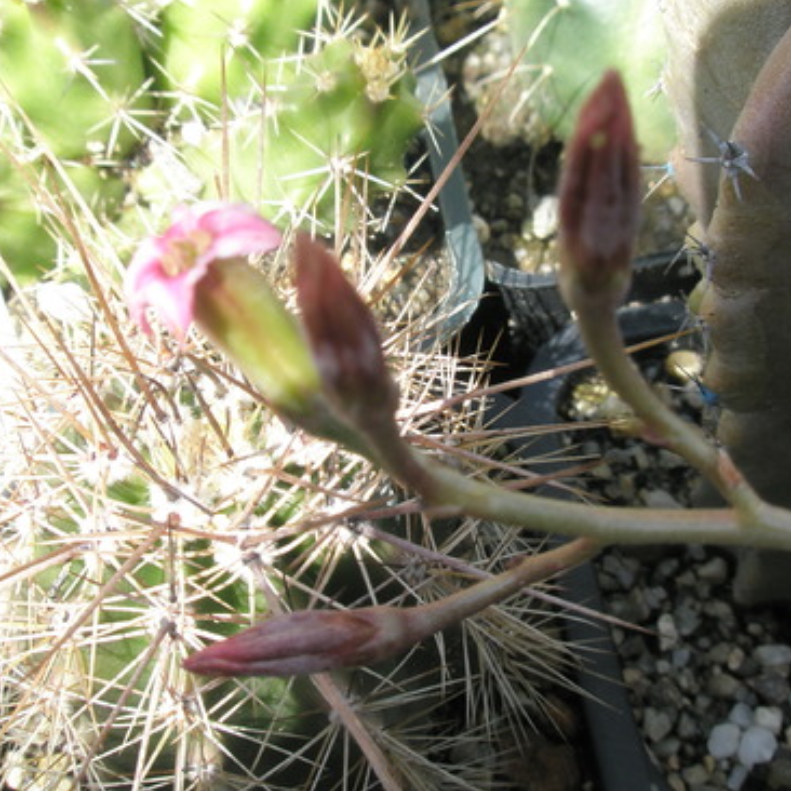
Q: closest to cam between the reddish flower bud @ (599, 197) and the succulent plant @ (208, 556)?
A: the reddish flower bud
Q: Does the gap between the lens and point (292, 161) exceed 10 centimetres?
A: yes
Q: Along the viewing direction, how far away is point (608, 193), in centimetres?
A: roughly 13 centimetres
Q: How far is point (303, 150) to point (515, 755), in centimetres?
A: roughly 7 centimetres
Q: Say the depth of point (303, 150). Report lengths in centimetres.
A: roughly 24 centimetres
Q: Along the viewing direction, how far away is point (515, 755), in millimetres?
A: roughly 217 millimetres
